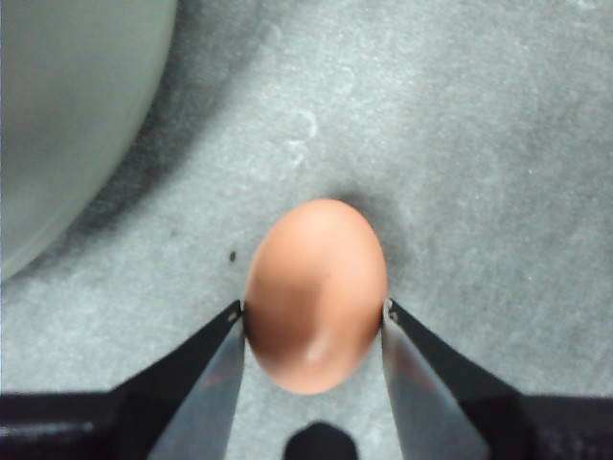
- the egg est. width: 40mm
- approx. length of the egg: 57mm
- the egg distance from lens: 114mm
